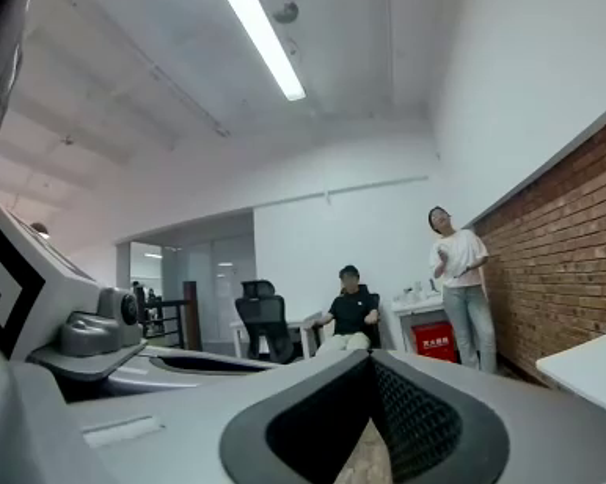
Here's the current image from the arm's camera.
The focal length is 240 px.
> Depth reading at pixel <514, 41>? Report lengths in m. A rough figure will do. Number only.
0.6
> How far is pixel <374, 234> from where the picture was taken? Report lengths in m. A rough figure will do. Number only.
2.5
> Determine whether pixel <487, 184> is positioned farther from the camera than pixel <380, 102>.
No
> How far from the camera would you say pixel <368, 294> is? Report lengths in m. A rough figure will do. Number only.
2.2
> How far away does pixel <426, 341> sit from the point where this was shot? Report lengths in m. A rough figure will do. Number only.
1.7
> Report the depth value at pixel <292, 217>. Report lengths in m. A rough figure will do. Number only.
2.9
